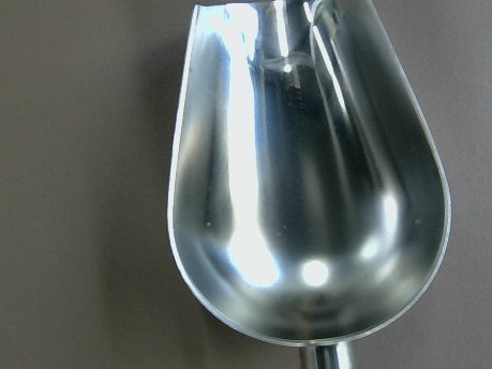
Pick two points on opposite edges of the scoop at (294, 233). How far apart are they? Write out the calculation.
True size ≈ 9.4 cm
Opposite edges: (173, 249), (449, 213)
Apparent size = √((449 − 173)² + (249 − 213)²) = 278 px
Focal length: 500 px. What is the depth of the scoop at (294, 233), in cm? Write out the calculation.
Depth = focal length × true size ÷ apparent size = 500 × 9.4 ÷ 278 = 16.9 cm
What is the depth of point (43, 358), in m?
0.210
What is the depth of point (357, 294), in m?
0.176
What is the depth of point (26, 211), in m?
0.215
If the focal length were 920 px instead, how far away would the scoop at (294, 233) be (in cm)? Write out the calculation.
Depth = focal length × true size ÷ apparent size = 920 × 9.4 ÷ 278 = 31.1 cm
